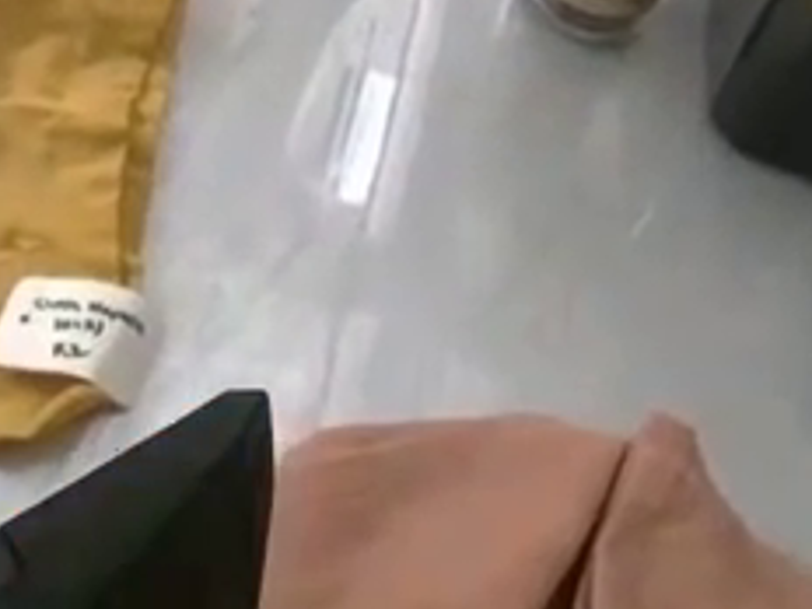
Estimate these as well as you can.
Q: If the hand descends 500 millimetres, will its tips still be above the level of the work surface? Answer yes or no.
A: no
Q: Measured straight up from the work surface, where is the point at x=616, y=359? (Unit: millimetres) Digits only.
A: 0
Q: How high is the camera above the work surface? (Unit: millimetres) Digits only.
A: 308
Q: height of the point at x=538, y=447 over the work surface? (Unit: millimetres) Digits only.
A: 23
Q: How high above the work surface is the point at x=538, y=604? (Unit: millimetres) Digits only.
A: 27
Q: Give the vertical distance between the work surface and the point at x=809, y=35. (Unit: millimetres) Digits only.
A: 69
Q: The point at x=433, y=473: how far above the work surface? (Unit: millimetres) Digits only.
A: 20
